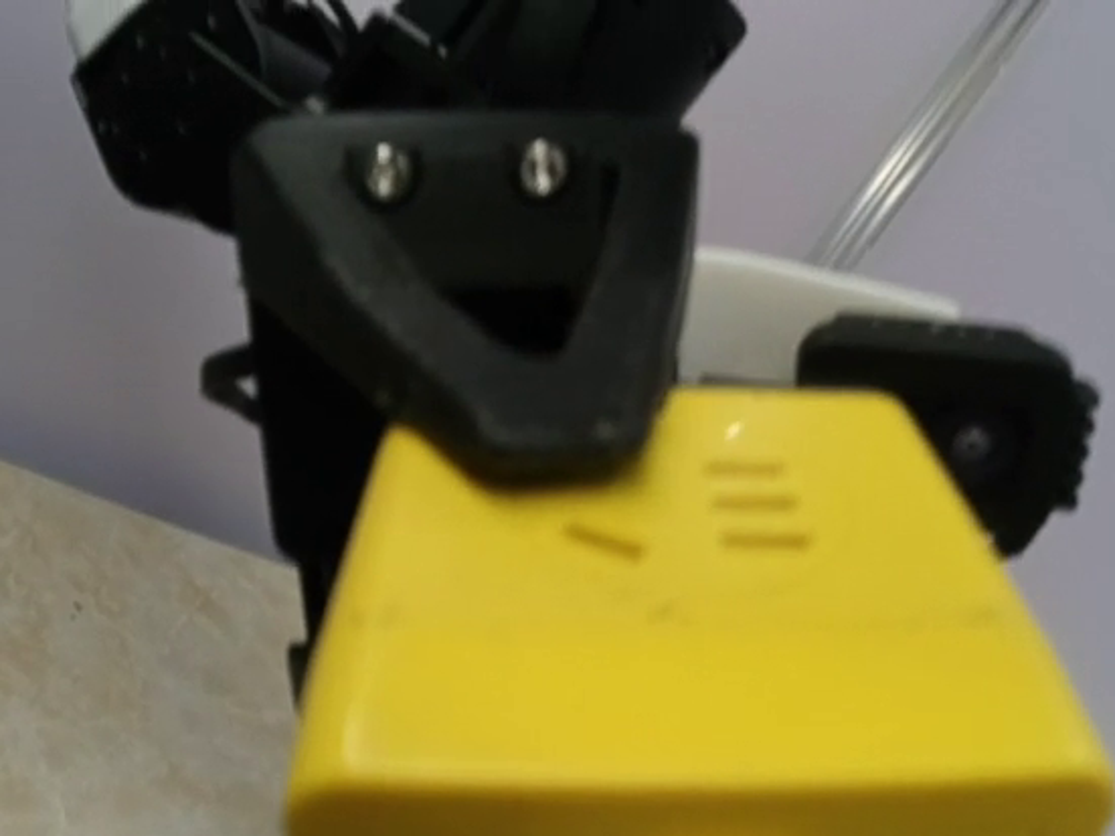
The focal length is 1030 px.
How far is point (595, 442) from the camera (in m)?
0.090
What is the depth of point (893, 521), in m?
0.090
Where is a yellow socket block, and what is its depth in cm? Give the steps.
Location: (731, 707)
Endpoints: (312, 681), (1065, 681)
Size in pixels = 1065 - 312 = 753 px
Physical size: about 5.5 cm
Depth = focal length * physical size / size in pixels = 1030 * 5.5 / 753 = 7.5 cm
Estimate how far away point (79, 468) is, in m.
0.746
